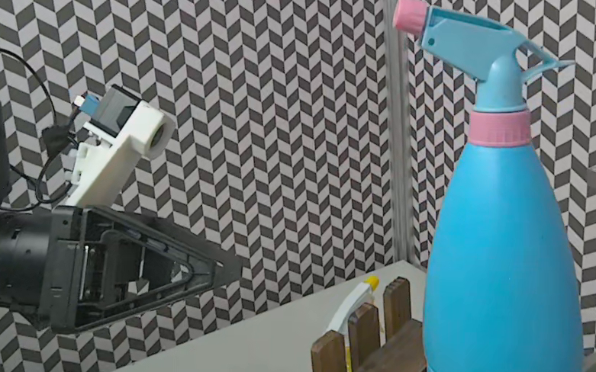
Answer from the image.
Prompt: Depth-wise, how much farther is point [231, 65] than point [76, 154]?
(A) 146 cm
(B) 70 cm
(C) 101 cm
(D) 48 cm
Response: (D)

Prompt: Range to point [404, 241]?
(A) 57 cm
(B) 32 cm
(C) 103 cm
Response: (C)

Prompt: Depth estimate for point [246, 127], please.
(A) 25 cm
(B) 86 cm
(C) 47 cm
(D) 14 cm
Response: (B)

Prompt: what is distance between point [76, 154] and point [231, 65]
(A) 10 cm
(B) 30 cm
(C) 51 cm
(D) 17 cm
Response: (C)

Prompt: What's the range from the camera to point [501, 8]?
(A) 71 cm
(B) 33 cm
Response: (A)

